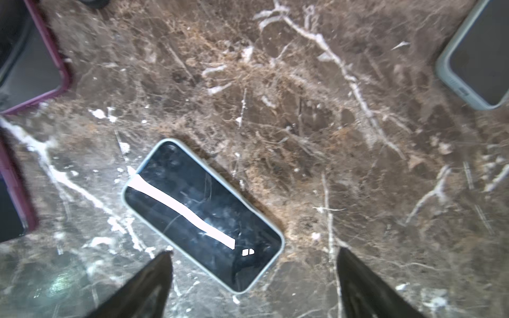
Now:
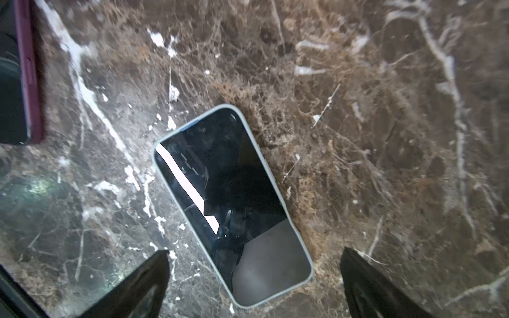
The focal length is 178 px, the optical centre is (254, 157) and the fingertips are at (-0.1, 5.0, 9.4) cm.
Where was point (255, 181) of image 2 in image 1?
[208, 188]
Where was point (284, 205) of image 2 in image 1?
[239, 196]
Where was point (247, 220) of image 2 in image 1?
[215, 220]
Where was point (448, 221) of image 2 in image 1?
[376, 154]
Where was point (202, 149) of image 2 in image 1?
[159, 180]
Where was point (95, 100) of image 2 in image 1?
[67, 178]
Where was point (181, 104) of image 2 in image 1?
[134, 153]
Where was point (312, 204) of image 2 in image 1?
[263, 186]
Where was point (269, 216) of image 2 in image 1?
[230, 210]
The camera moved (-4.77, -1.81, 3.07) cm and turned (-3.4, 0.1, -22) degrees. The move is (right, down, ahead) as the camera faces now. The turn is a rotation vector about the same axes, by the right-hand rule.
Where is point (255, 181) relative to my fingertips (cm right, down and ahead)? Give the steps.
Same point in image 1: (208, 188)
Lens distortion: small
Corrected for the turn = (208, 188) rotated by (3.4, -0.1, 22) degrees = (202, 158)
Disparity in x = 202 − 255 = -53 px
Pixels from centre = 202 − 254 = -52 px
Depth = (focal length × move right − pixels from centre × move ahead) ÷ disparity = (178 × (-4.77) − (-52) × 3.07) ÷ (-53) = (-849.06 − (-159.64)) ÷ (-53) = -689.42 ÷ (-53) = 13.0 cm
Right of the camera = (x − centre x) × depth ÷ focal length = (255 − 254) × 13.0 ÷ 178 = 0.1 cm
Down from the camera = (y − centre y) × depth ÷ focal length = (181 − 157) × 13.0 ÷ 178 = 1.8 cm
From the fingertips = (right, down, depth) − fingertips = (0.1, 1.8, 13.0) − (-0.1, 5.0, 9.4) = (0.2, -3.2, 3.6) cm
Is that point where the fingertips would close? no
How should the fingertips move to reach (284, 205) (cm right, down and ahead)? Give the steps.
Same point in image 1: (239, 196)
Lens distortion: small
Corrected for the turn = (239, 196) rotated by (3.4, -0.1, 22) degrees = (227, 177)
Disparity in x = 227 − 284 = -57 px
Pixels from centre = 227 − 254 = -27 px
Depth = (focal length × move right − pixels from centre × move ahead) ÷ disparity = (178 × (-4.77) − (-27) × 3.07) ÷ (-57) = (-849.06 − (-82.89)) ÷ (-57) = -766.17 ÷ (-57) = 13.4 cm
Right of the camera ≈ 2.2 cm
Down from the camera ≈ 3.4 cm
From the fingertips = (right, down, depth) − fingertips = (2.2, 3.4, 13.4) − (-0.1, 5.0, 9.4) = (2.3, -1.6, 4.0) cm
Is that point where the fingertips would close? no
